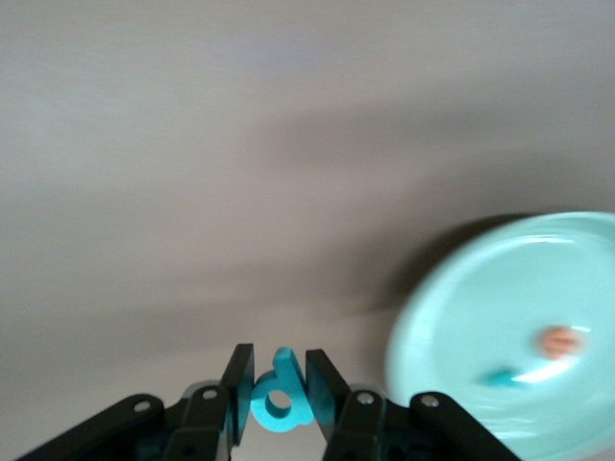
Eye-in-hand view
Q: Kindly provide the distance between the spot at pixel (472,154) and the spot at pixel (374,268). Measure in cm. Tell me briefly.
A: 9.4cm or so.
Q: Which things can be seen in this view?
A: The view shows a black gripper holding a turquoise ring-shaped object, and a pale turquoise plate with a small orange-brown item and a teal item on it, all above a plain light surface.
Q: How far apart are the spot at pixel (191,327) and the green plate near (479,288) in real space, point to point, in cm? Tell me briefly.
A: ~19.9cm
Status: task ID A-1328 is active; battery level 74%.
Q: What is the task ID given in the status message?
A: The task ID is A-1328.
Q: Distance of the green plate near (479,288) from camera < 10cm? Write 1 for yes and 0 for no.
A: 0
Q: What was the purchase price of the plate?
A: The photo cannot show its price.
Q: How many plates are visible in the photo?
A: There is one plate visible.
